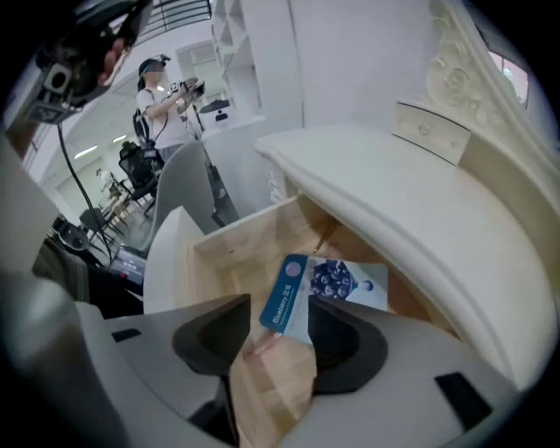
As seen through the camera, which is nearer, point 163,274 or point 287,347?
point 163,274

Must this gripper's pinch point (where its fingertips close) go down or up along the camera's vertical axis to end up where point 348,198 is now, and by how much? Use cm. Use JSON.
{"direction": "up", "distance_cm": 7.6}

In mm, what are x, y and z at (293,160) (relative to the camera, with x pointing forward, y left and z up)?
(144, -19, 80)

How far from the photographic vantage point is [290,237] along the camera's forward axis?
228 mm

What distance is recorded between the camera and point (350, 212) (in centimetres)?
9.0

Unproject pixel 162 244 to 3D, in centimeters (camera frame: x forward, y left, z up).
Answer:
(13.9, 14.8, -2.0)

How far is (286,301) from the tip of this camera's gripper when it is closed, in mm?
71

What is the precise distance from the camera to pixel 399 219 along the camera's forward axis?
67 millimetres

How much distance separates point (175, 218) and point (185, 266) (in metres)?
0.083

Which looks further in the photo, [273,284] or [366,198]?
[273,284]

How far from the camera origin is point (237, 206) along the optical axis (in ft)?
3.026

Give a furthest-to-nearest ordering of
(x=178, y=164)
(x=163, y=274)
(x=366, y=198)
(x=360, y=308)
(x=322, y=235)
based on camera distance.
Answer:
1. (x=178, y=164)
2. (x=322, y=235)
3. (x=163, y=274)
4. (x=366, y=198)
5. (x=360, y=308)

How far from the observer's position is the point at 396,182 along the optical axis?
0.303 feet

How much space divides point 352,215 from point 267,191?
2.975 feet

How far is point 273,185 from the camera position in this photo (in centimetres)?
31.6

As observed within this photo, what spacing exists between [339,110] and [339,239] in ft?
2.067

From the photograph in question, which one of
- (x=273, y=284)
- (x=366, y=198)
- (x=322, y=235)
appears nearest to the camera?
(x=366, y=198)

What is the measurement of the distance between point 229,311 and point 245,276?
14.1cm

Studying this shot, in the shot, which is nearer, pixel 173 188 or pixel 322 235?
pixel 322 235

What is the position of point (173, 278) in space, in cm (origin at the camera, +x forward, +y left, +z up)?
(10.6, 10.1, -4.9)

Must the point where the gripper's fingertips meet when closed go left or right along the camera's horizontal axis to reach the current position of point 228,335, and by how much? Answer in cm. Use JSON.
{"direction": "left", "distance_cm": 2.2}

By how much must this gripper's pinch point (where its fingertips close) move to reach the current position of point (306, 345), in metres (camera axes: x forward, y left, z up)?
(0.029, -0.044, -0.096)

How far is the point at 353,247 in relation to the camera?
0.209m

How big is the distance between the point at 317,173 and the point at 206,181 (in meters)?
0.441

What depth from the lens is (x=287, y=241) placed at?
8.94 inches

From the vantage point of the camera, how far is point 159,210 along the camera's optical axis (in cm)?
26.1

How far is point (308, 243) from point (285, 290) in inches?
3.60
